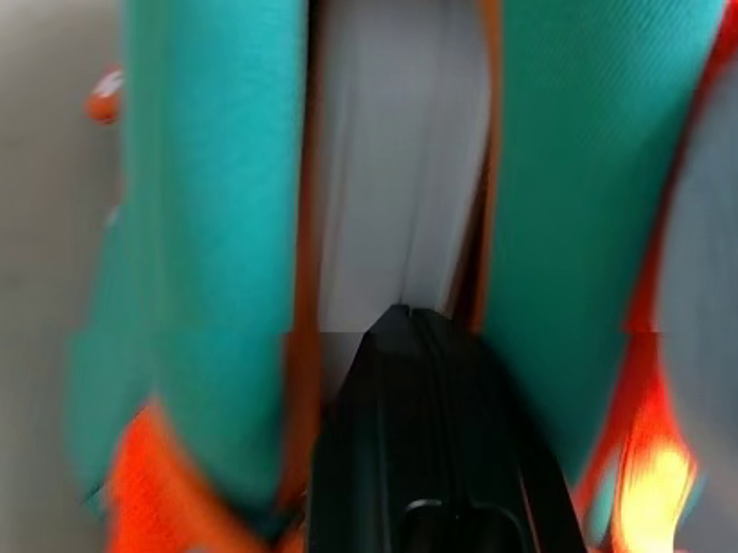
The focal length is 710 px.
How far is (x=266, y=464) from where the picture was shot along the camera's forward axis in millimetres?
121

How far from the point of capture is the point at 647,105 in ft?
0.285

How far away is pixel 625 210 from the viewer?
0.093 m

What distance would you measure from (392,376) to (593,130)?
4.2cm

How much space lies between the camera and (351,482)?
0.085 meters

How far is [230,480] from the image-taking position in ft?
0.398

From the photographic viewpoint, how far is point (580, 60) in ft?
0.283

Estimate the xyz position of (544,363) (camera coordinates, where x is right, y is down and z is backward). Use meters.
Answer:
(0.026, 0.013, -0.107)

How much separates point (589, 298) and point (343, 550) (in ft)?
0.159

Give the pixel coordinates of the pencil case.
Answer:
(394, 175)

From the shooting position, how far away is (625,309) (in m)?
0.101

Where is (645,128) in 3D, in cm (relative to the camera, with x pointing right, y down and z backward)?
(3.4, -1.8, -8.8)

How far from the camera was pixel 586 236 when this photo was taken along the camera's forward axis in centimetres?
9.6
